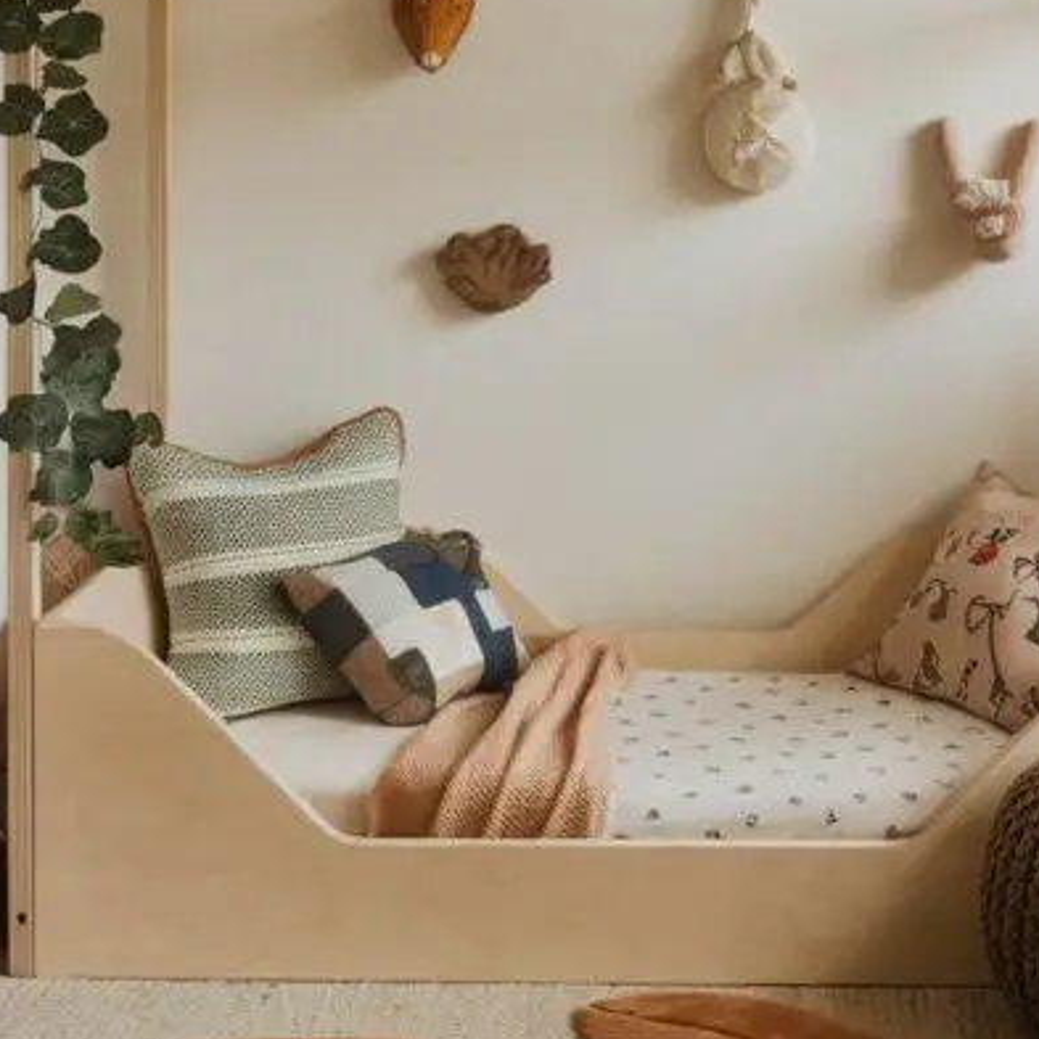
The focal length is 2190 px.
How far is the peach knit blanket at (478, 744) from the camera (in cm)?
277.7
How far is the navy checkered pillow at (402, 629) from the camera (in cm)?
300.6
